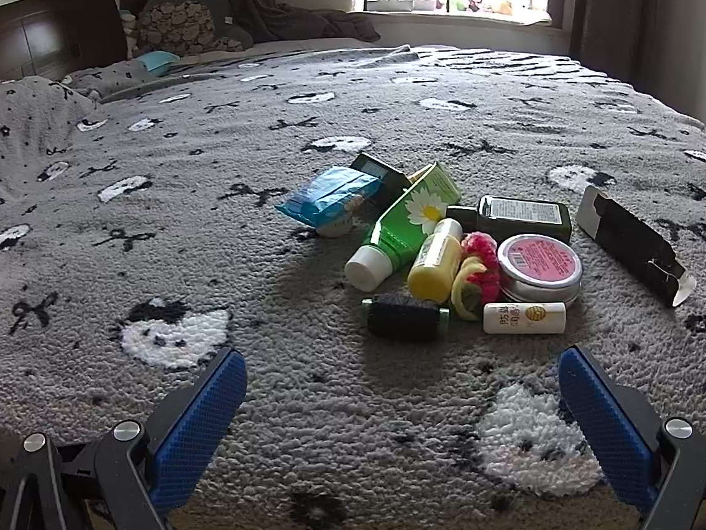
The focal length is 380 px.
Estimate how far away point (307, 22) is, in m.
1.448
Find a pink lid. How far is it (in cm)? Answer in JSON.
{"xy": [539, 267], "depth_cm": 25.7}
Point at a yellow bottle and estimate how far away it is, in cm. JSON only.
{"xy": [437, 260], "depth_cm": 26.0}
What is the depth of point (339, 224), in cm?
32.3
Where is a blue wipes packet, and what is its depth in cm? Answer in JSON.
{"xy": [330, 201], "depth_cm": 30.0}
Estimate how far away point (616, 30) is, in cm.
139.4
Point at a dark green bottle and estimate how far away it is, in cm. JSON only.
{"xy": [521, 213], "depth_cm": 30.9}
